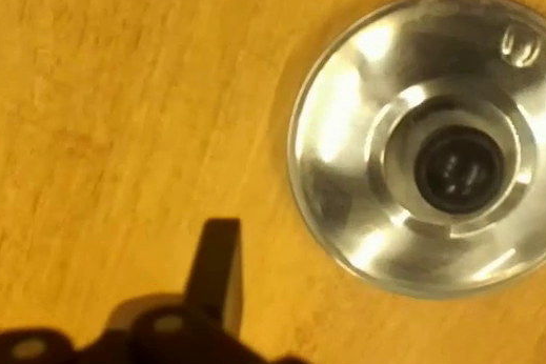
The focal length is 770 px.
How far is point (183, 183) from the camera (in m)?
0.242
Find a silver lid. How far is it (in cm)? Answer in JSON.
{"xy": [446, 143], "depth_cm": 20.9}
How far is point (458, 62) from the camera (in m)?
0.219
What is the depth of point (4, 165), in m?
0.241
